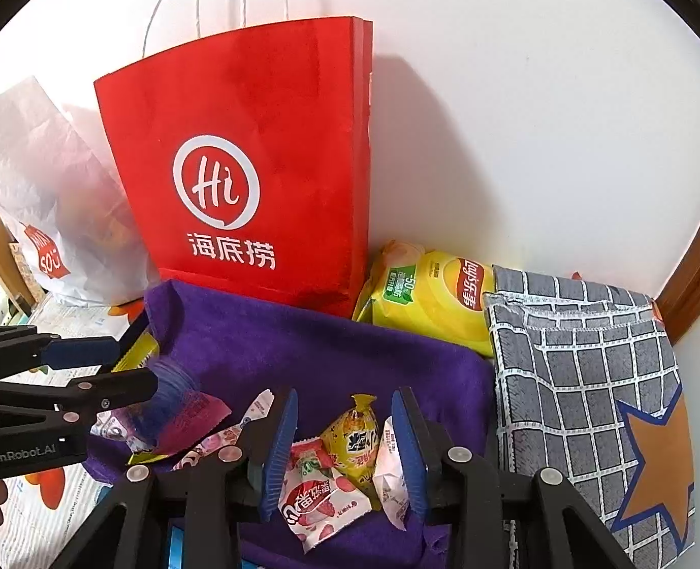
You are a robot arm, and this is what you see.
depth to the yellow candy at x=356, y=435: 7.0 inches
spatial distance the yellow chip bag at x=435, y=295 to the red paper bag at x=247, y=173: 7.7 inches
farthest of pixel x=328, y=423 and the red strawberry candy at x=325, y=505: Pixel x=328, y=423
sensor-to-white wrapper at x=389, y=473 distance: 6.7 inches
dist the yellow candy at x=356, y=435 to the white wrapper at x=389, y=473: 1.3 inches
the grey checked cloth bag at x=587, y=366 camera depth: 9.3 inches
measured depth of the yellow chip bag at x=435, y=295: 11.4 inches
real distance pixel x=243, y=510 to the grey checked cloth bag at x=587, y=366: 12.5 inches
